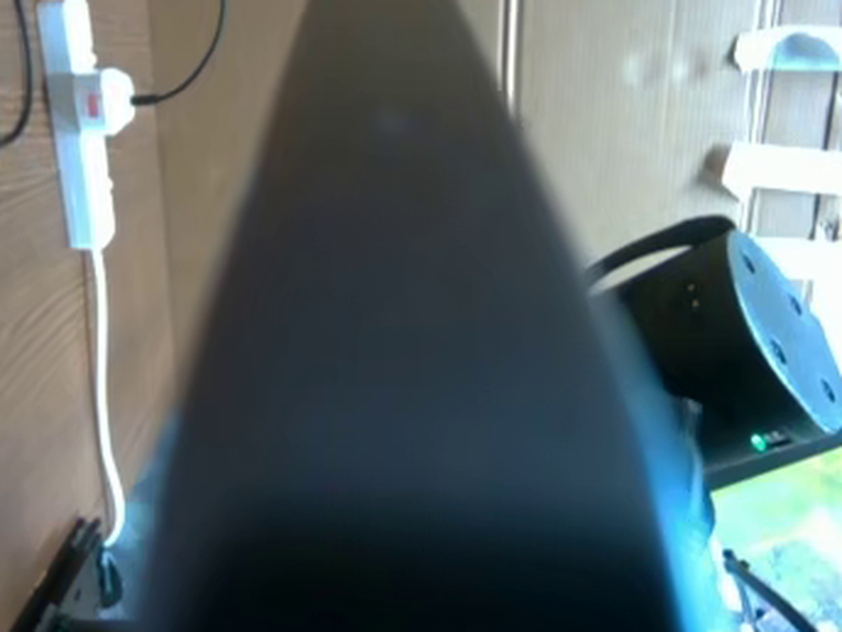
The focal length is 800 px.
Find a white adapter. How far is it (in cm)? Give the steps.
Pixel: (91, 91)
Edges: (52, 127), (134, 115)
Span in the image = √((134 − 52)² + (127 − 115)²) = 83 px
Physical span ≈ 6.7 cm
Distance from the camera = focal length × physical span / span in the image = 800 × 6.7 / 83 = 64.6 cm
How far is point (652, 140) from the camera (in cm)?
99.6
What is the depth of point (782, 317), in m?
0.205
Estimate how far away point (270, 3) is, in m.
0.975
